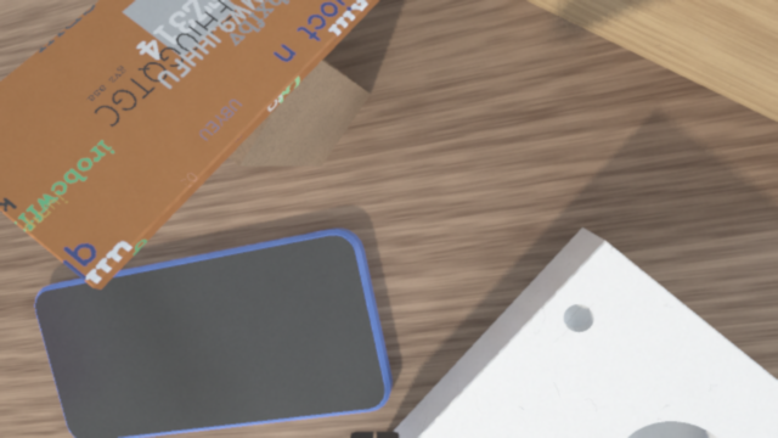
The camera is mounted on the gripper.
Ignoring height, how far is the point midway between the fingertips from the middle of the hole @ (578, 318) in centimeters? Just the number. 5.8
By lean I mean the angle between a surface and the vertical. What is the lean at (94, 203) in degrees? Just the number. 63
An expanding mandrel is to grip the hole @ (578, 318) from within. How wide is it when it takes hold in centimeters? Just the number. 0.9
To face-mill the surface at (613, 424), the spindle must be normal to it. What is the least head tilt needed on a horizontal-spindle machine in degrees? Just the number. 90
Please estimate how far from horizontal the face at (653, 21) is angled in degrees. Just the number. 90
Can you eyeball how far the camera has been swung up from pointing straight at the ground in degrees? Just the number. 12
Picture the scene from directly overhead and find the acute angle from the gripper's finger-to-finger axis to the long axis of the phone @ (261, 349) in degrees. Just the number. 12
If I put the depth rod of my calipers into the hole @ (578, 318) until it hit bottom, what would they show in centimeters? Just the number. 0.5
